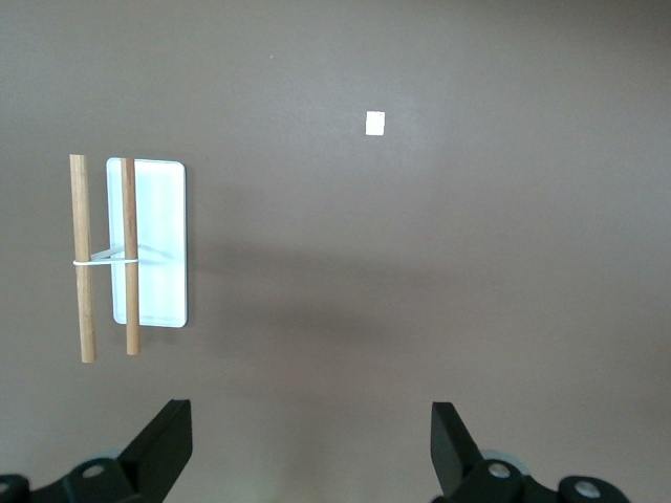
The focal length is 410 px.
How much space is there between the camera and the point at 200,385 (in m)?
0.625

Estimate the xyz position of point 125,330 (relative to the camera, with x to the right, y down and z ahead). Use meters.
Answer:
(-0.321, 0.112, 0.607)

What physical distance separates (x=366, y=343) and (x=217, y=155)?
344 millimetres

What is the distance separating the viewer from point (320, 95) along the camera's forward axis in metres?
0.539

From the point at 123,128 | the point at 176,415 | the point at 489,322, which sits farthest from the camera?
the point at 489,322

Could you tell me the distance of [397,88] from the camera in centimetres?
53.7

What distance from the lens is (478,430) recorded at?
2.095 ft

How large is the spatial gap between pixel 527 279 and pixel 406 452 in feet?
1.088

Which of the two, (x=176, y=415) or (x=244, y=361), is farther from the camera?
(x=244, y=361)

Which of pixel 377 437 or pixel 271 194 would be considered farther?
pixel 377 437

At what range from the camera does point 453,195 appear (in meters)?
0.565

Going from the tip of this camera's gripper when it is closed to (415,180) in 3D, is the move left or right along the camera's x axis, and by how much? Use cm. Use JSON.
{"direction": "right", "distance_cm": 11.6}

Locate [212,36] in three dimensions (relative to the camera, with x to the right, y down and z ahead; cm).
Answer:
(-16.5, -28.6, 52.5)

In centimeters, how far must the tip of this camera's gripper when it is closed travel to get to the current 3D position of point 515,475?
8.3

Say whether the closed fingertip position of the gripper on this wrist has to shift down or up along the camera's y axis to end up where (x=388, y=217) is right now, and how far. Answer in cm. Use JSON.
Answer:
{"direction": "up", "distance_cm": 11.6}

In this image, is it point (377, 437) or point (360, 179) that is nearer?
point (360, 179)

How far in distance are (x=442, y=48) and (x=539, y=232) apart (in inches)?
11.18

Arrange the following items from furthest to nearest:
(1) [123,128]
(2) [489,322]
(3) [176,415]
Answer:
1. (2) [489,322]
2. (1) [123,128]
3. (3) [176,415]

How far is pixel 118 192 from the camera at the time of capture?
56.3cm

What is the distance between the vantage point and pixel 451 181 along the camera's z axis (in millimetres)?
562

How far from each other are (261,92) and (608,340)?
61.9 cm

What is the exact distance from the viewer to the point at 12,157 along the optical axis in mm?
556

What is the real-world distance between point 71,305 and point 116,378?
131 mm

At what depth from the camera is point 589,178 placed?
1.835ft

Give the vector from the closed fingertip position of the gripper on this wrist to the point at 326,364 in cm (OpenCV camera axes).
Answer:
(-0.8, 10.2, 45.3)

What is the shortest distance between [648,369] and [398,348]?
0.385 m

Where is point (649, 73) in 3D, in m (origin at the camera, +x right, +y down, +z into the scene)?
(0.410, -0.240, 0.532)
